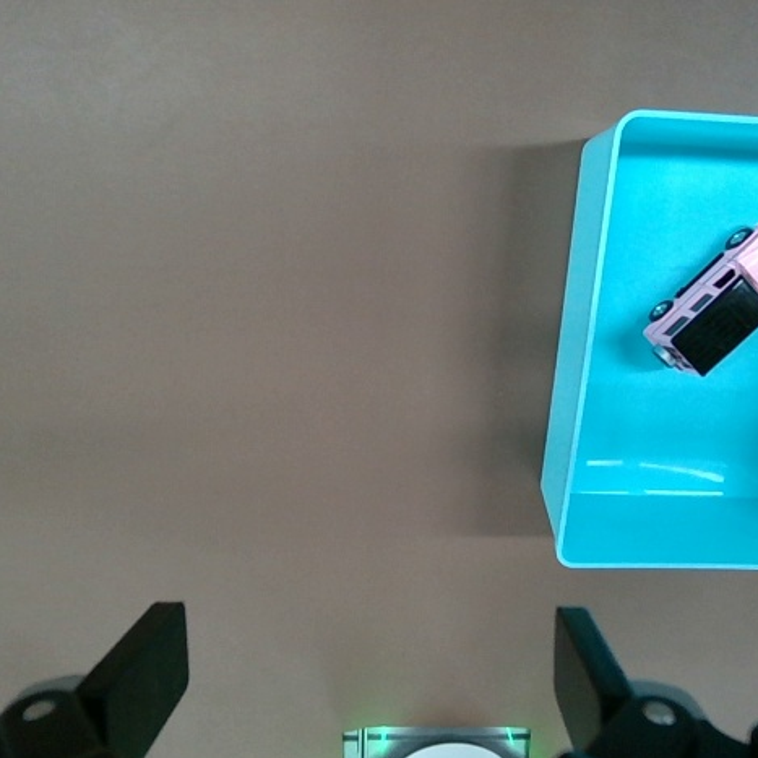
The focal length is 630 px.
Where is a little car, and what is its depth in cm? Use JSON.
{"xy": [714, 312], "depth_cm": 46.7}
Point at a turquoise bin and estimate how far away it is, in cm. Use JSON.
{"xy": [755, 463], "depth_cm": 56.9}
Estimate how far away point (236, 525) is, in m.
0.567
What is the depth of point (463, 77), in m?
0.455
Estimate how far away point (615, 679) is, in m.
0.116
